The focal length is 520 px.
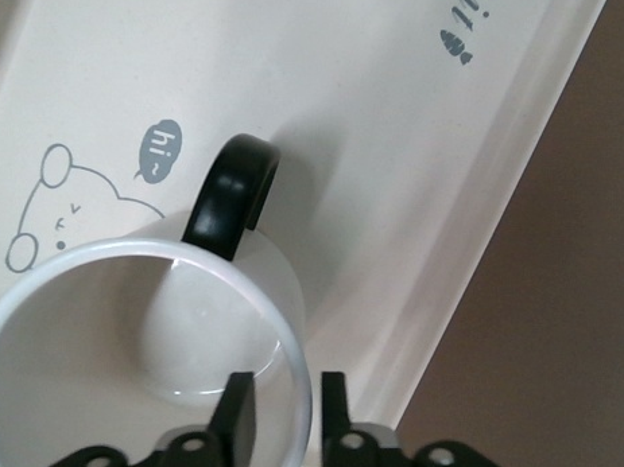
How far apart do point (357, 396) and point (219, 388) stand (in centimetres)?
6.1

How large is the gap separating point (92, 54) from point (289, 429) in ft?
0.549

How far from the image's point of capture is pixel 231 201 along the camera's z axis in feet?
0.489

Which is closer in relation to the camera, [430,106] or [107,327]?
[107,327]

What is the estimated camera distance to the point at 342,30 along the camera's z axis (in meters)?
0.212

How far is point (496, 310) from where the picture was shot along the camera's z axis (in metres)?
0.232

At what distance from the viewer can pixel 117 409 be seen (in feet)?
0.605

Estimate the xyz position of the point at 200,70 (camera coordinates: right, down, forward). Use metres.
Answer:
(-0.047, -0.068, 0.214)

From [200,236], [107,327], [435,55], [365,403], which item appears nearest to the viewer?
[200,236]

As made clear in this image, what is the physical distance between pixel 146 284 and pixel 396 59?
0.138 meters

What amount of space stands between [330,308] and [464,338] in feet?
0.201

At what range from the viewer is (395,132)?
21.9cm

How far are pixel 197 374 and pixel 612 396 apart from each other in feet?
0.612

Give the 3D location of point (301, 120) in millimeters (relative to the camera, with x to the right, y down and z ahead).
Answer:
(-5, -48, 218)

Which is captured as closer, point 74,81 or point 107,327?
point 107,327

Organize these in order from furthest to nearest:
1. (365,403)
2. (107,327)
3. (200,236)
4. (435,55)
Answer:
(365,403) → (435,55) → (107,327) → (200,236)

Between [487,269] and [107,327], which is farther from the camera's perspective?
[487,269]

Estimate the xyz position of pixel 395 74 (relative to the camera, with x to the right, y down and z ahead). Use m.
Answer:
(0.035, -0.067, 0.215)

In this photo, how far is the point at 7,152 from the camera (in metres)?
0.220

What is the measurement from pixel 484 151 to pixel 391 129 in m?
0.041

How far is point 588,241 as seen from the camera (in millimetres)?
227

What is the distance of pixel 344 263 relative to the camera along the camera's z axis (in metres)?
0.227

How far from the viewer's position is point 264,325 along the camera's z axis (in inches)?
8.81
